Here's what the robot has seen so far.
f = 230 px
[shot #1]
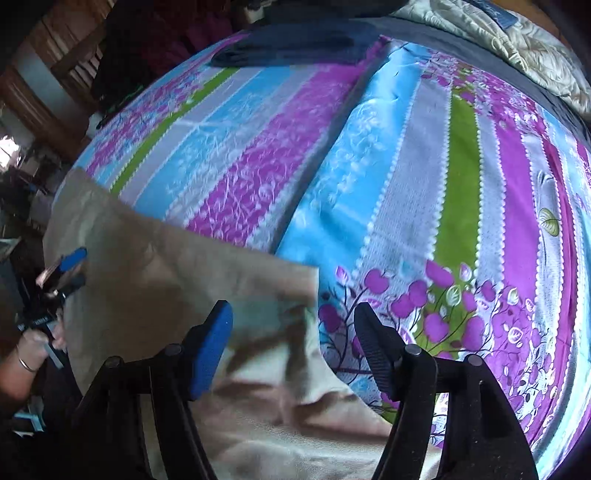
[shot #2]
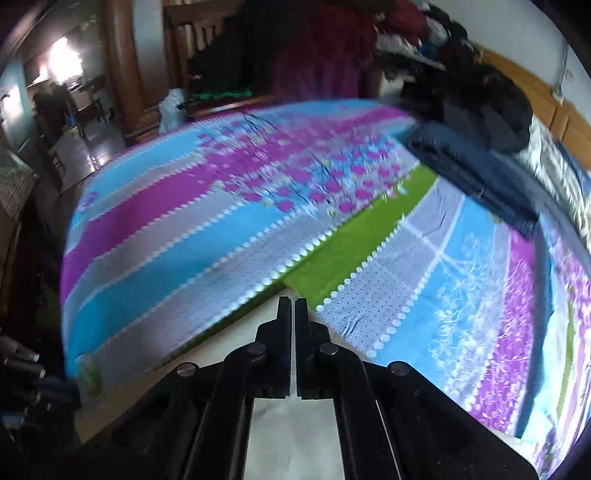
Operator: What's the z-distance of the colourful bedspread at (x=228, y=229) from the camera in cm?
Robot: around 22.4cm
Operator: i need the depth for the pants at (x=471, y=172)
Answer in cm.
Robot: around 32.0cm
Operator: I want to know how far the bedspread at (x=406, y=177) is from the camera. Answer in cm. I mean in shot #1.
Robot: around 19.0cm
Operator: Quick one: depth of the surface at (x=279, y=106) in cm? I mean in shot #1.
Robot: around 26.7cm
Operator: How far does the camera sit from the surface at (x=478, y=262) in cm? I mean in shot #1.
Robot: around 14.6cm
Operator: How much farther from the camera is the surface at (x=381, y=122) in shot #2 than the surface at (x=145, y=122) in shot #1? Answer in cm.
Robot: 10.6cm
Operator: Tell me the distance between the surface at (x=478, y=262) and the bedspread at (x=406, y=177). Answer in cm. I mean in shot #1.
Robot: around 10.4cm
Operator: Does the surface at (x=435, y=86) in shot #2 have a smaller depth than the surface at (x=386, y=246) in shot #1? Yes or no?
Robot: no
